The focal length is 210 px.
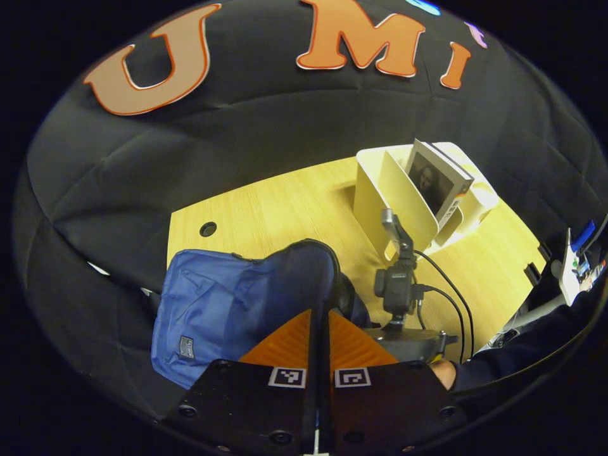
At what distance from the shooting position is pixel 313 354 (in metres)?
0.084

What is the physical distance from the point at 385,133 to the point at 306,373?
75.5cm

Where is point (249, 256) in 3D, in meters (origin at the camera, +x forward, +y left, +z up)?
(0.493, 0.137, -0.080)

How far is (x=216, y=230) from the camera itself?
1.820 ft

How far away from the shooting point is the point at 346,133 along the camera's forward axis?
1.860ft

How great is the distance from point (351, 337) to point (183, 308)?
13.29 inches

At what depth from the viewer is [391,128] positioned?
579 millimetres

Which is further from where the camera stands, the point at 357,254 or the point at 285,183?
the point at 285,183

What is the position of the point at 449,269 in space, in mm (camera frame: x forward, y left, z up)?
(408, -372, -119)

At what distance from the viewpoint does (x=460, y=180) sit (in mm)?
269

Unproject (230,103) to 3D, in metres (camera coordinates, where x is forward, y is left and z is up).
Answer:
(0.356, 0.170, 0.322)

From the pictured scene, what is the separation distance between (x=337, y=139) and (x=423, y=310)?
23.66 inches

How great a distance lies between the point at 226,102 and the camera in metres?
0.348

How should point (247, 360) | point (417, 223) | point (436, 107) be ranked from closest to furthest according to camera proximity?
point (247, 360), point (417, 223), point (436, 107)

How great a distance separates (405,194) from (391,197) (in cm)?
6.1

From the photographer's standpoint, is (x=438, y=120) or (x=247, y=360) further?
(x=438, y=120)

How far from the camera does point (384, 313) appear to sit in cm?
36.7

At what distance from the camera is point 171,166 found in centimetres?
44.7

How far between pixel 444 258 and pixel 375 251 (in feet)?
0.637

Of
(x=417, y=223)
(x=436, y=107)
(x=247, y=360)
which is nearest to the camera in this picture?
(x=247, y=360)

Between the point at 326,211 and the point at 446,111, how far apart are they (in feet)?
2.279

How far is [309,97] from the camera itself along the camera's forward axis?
0.410 m

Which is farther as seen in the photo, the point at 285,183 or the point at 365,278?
the point at 285,183
